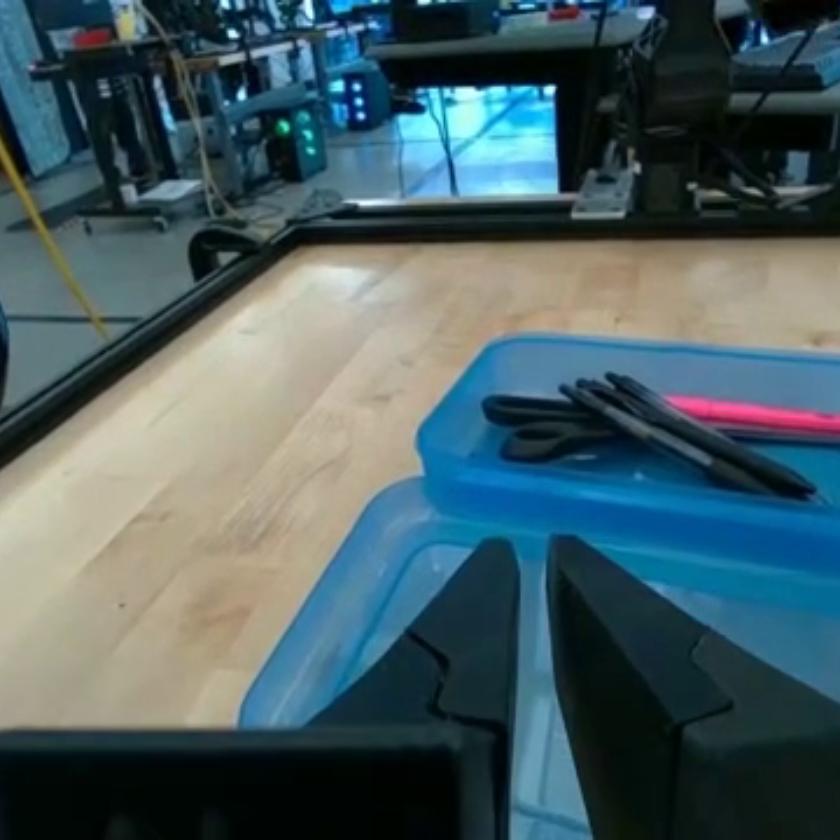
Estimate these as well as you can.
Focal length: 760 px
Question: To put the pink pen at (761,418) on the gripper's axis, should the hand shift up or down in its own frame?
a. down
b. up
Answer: a. down

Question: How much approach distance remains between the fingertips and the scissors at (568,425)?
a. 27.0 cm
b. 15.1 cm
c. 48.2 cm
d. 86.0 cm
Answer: a. 27.0 cm

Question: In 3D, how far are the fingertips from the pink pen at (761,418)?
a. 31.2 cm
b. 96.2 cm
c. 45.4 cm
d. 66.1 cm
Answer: a. 31.2 cm

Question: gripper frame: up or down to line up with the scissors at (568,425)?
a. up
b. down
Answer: b. down

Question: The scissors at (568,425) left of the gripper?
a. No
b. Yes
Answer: a. No

